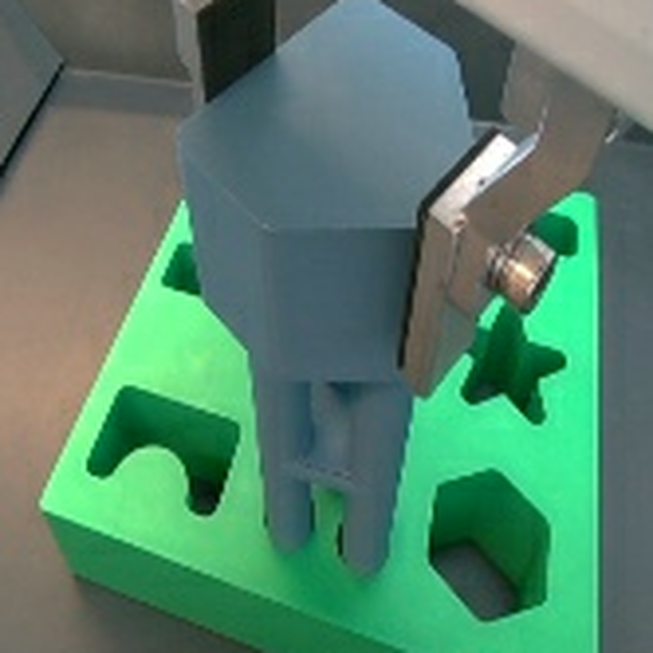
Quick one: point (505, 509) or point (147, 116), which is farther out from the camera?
point (147, 116)
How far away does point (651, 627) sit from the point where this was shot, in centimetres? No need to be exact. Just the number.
29
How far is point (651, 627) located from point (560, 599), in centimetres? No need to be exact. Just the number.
8
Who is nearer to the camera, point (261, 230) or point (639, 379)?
point (261, 230)
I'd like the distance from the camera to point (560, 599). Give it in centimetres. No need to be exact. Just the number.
24
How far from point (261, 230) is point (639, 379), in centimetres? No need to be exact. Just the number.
30
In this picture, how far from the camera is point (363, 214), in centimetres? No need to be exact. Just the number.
14
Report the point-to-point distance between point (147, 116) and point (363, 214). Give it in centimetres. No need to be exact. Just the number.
38
